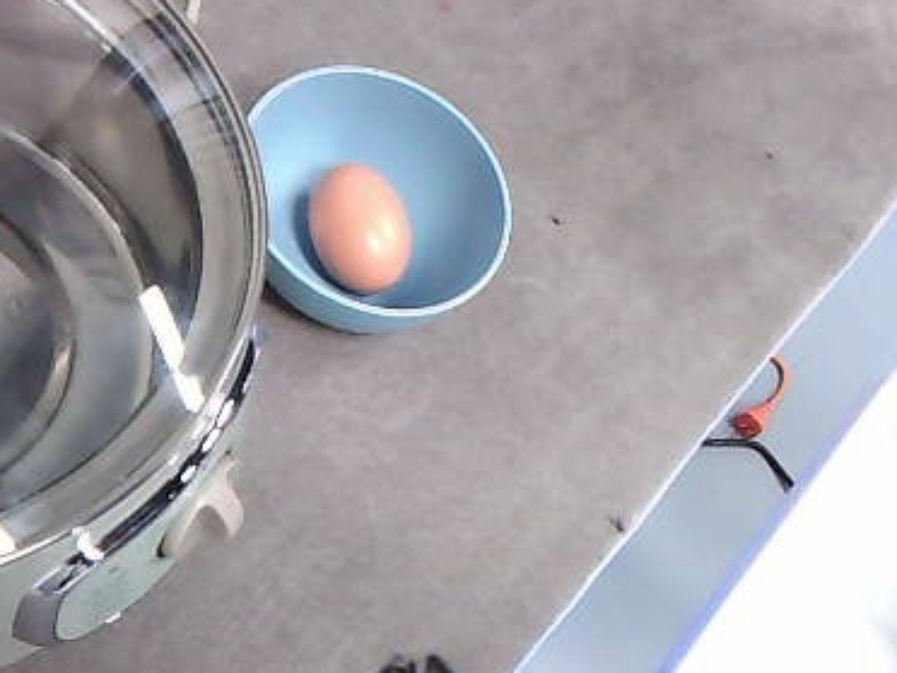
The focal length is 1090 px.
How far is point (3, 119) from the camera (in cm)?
38.9
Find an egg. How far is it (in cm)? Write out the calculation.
Position in the image: (362, 227)
Endpoints: (339, 165), (381, 290)
Size in the image = √((381 - 339)² + (290 - 165)²) = 132 px
True size ≈ 5.8 cm
Depth = focal length × true size / size in the image = 1090 × 5.8 / 132 = 47.9 cm
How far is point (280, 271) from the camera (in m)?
0.444
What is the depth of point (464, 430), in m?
0.494
